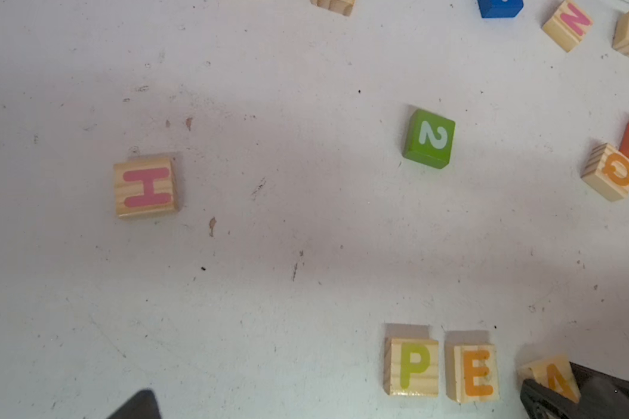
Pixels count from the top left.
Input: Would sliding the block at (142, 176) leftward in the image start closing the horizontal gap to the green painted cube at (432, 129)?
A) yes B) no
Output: B
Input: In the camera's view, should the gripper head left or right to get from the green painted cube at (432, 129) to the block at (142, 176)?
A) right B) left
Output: B
